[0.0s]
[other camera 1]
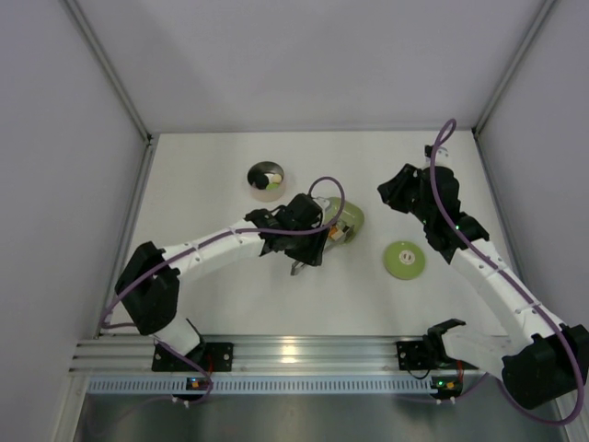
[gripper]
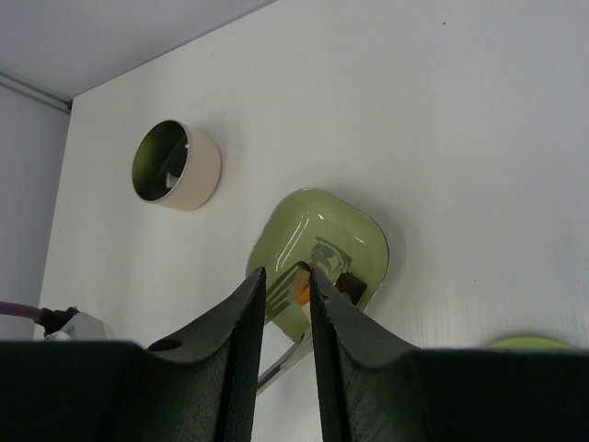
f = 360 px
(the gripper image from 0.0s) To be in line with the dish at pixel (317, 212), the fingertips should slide 3.0 centimeters to the right.
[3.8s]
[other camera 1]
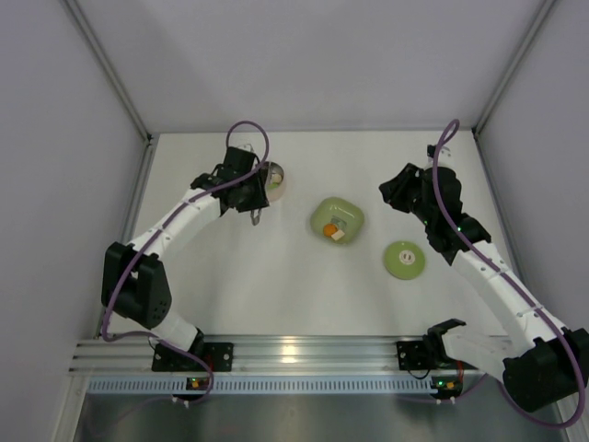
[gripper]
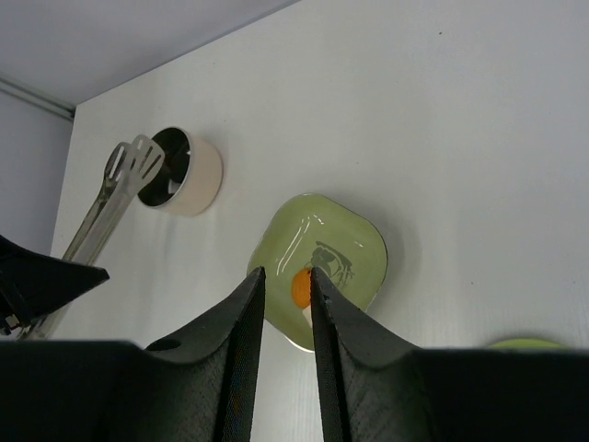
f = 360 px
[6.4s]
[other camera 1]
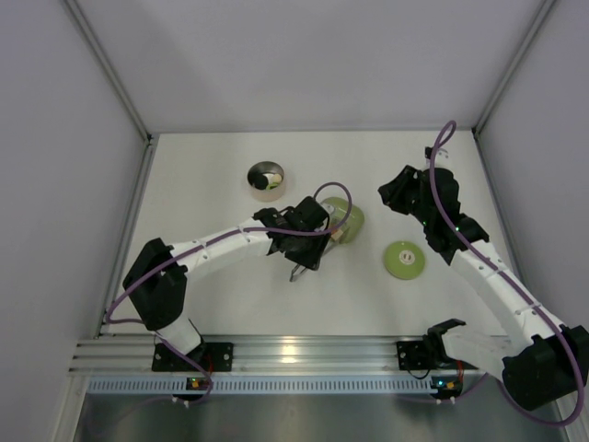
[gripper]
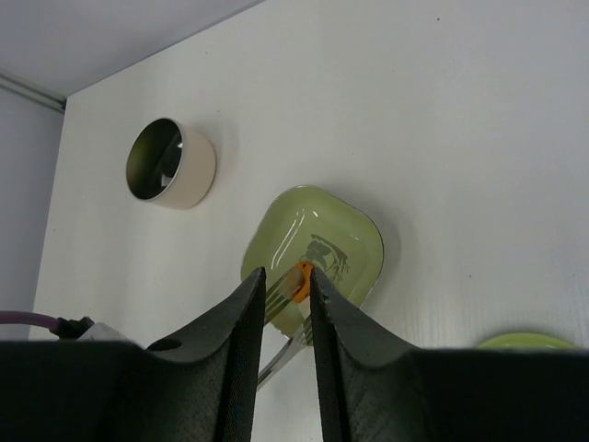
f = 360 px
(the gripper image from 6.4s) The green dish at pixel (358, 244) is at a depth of 35.7 centimeters.
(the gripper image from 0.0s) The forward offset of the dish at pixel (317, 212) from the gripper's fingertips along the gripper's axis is 18.1 centimeters.
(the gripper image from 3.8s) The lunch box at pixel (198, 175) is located 34.7 centimeters from the end effector's fingertips.
